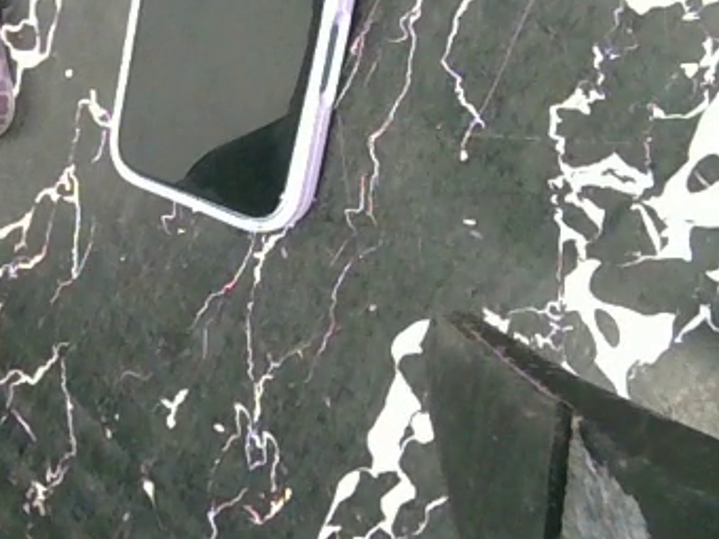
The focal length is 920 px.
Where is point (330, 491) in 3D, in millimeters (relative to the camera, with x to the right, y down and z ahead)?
(-10, 67, 282)

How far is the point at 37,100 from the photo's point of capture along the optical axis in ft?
1.071

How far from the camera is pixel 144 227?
30.7cm

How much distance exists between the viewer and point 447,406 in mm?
144

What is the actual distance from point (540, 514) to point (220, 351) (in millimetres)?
202

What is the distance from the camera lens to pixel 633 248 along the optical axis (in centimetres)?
23.0

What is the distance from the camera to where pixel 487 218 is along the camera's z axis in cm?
24.7

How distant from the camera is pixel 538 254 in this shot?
242 millimetres

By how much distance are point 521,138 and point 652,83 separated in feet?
0.109

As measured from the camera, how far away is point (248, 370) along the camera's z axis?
0.293 metres

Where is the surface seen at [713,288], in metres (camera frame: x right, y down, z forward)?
(0.079, 0.004, 0.223)

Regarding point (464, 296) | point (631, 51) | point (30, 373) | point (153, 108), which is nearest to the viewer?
point (631, 51)

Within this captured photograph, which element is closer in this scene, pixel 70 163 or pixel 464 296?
pixel 464 296

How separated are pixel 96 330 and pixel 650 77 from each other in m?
0.203

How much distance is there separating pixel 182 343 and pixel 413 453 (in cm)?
8.7

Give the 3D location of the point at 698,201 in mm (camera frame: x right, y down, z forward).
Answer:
(76, -16, 222)

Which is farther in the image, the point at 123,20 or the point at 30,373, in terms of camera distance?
the point at 30,373

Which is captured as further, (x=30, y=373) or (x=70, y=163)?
(x=30, y=373)

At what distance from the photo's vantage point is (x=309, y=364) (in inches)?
11.04

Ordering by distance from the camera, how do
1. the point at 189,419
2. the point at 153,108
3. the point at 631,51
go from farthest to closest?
the point at 189,419 > the point at 153,108 > the point at 631,51

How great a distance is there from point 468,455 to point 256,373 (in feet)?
0.542

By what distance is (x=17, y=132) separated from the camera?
0.334m

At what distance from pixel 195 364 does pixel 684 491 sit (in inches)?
9.37
